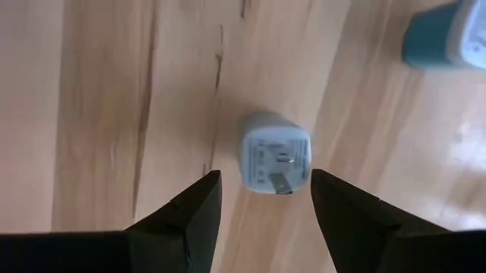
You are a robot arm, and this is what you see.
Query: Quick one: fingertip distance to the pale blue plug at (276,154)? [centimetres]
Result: 1.2 centimetres
